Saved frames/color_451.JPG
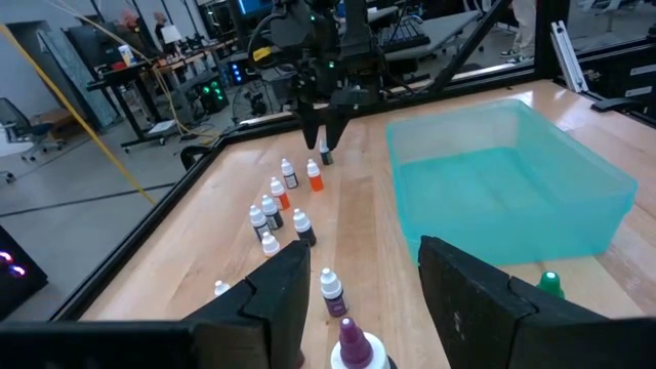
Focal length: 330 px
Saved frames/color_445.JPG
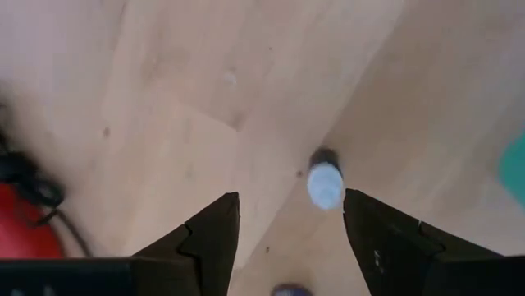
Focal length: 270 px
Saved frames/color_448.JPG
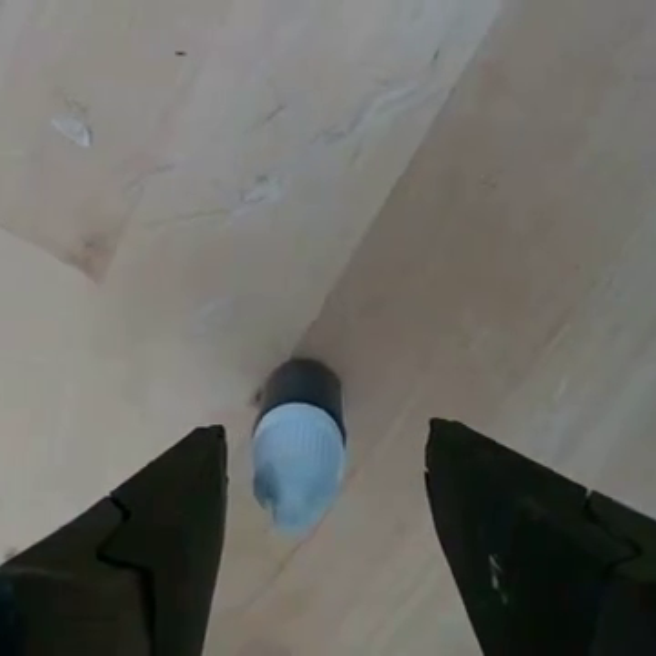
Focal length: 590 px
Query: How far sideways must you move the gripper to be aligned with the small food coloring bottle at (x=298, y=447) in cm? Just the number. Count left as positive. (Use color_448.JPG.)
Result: 0.5
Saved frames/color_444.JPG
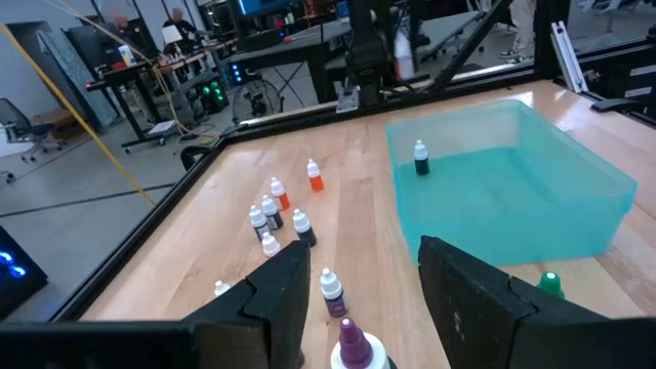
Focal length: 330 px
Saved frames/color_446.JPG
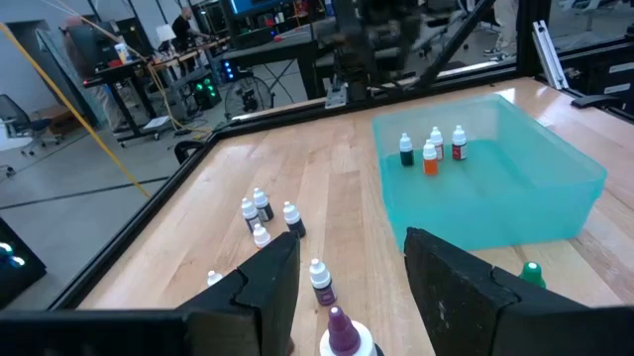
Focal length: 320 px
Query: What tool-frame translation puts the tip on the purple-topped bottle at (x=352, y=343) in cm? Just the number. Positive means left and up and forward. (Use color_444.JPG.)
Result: 0.0, -5.8, 1.6
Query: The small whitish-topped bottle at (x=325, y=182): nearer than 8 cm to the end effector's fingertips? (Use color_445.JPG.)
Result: Yes
